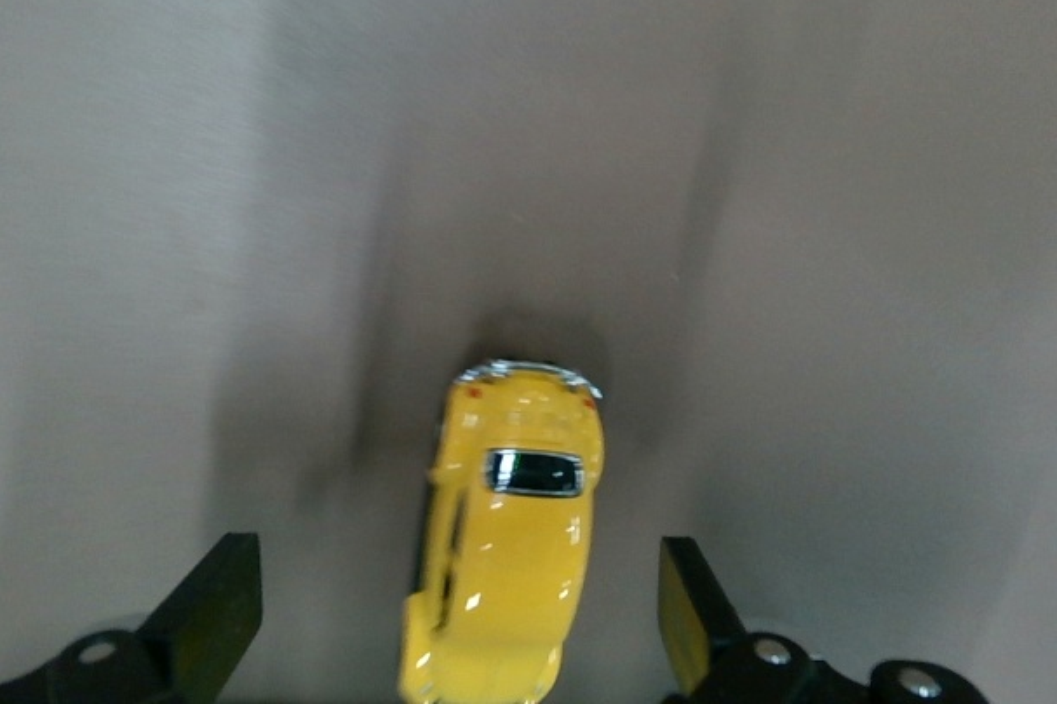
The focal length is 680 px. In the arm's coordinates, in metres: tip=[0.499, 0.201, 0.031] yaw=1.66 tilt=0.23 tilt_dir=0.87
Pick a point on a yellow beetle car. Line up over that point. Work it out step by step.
Yellow beetle car: at (490, 609)
Going straight down, the gripper lands at: (459, 529)
Gap right in the image ≈ 0.007 m
Gap up in the image ≈ -0.023 m
Image right, in the arm's axes = (cos(yaw), sin(yaw)) = (cos(1.66), sin(1.66)) = (-0.089, 0.996)
Image up, in the arm's axes = (-sin(yaw), cos(yaw)) = (-0.996, -0.089)
Move = gap right · image right + gap up · image up = 0.007 · (-0.089, 0.996) + (-0.023) · (-0.996, -0.089) = (0.022, 0.009) m
Target = tip + move = (0.499, 0.201) + (0.022, 0.009) = (0.521, 0.210) m
Length of the move = √(0.022² + 0.009²) = 0.024 m
Lined up to begin with (within 0.02 m)? 0.024 ≥ 0.02, so no
